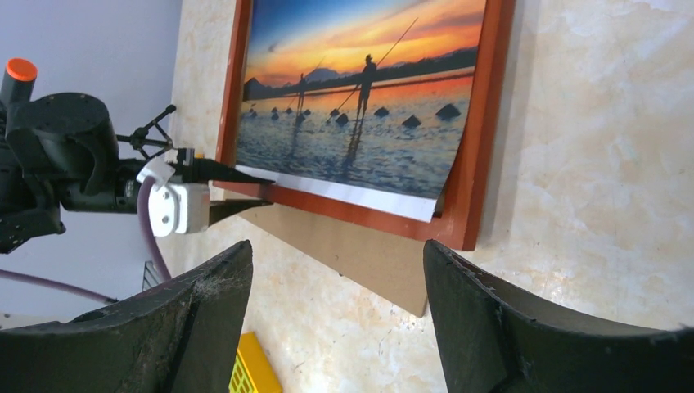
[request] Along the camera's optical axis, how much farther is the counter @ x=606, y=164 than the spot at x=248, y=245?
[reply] 7 centimeters.
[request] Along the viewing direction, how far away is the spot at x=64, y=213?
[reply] 79 centimeters.
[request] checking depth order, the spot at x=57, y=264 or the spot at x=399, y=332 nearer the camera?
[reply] The spot at x=399, y=332.
